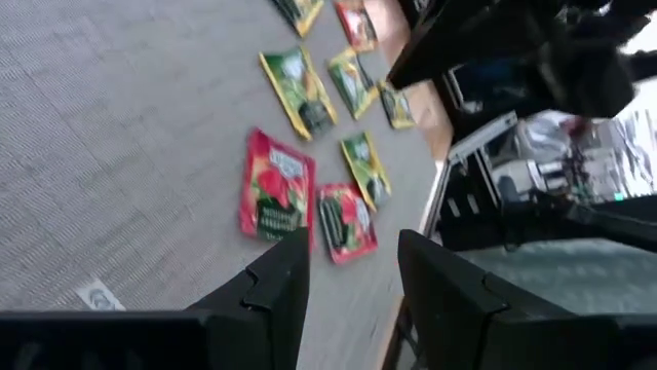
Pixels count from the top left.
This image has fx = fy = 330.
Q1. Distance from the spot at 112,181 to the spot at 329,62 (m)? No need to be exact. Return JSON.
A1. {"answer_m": 0.24}

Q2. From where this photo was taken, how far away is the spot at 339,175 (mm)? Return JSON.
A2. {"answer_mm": 306}

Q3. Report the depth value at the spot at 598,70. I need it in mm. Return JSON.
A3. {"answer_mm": 181}

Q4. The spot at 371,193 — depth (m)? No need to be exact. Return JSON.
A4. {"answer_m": 0.34}

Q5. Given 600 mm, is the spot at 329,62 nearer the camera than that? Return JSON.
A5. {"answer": true}

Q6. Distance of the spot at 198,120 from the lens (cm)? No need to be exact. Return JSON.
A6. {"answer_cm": 20}

